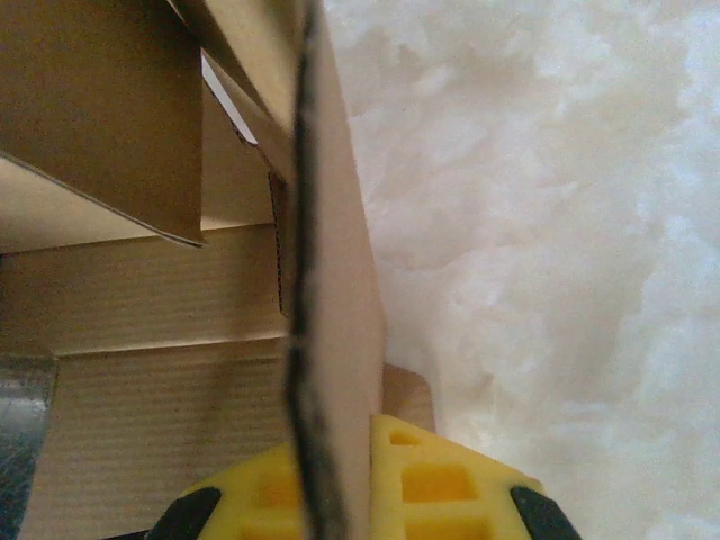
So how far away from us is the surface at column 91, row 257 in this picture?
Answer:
The depth is 19.1 centimetres.
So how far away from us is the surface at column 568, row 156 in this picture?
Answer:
The depth is 16.6 centimetres.
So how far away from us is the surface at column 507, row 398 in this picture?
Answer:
The depth is 14.9 centimetres.
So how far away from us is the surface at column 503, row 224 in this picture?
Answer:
The depth is 16.6 centimetres.
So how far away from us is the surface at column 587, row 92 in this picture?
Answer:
The depth is 17.1 centimetres.
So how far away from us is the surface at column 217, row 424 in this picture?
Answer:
The depth is 16.7 centimetres.
